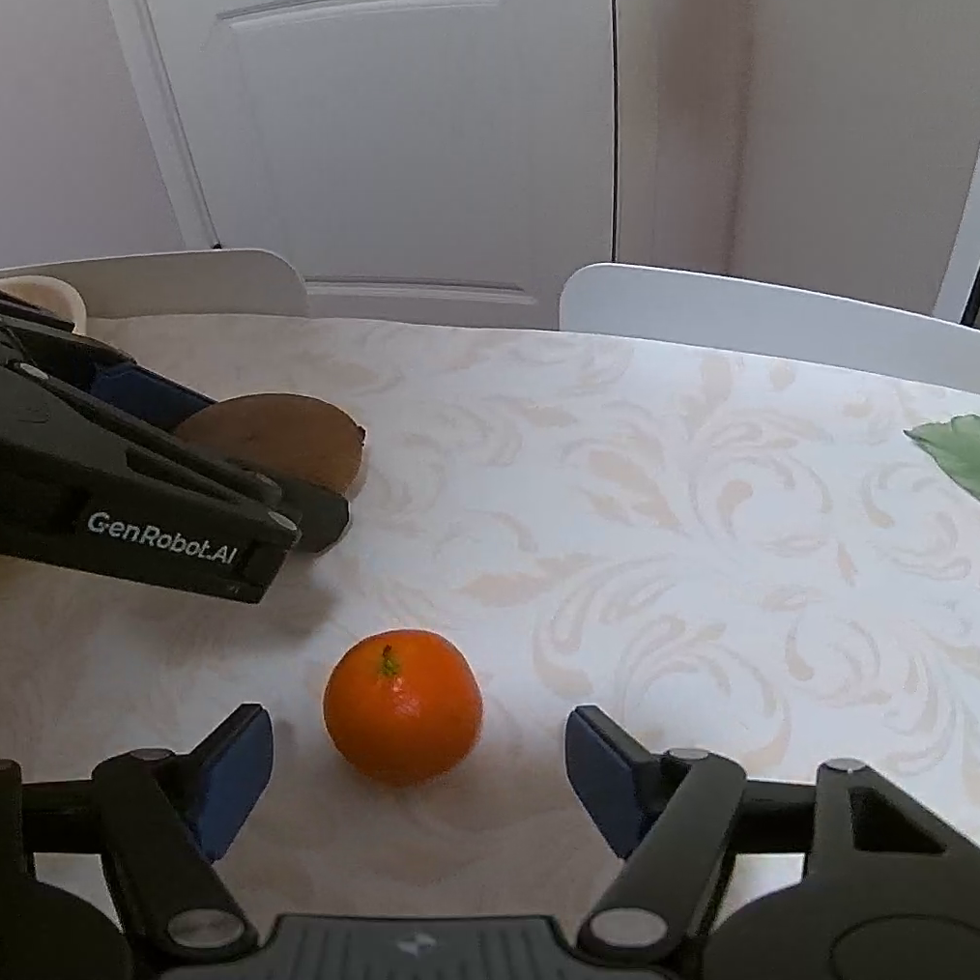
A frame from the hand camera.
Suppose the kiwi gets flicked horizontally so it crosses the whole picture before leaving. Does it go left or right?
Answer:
right
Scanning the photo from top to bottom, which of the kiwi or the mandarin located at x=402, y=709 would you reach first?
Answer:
the kiwi
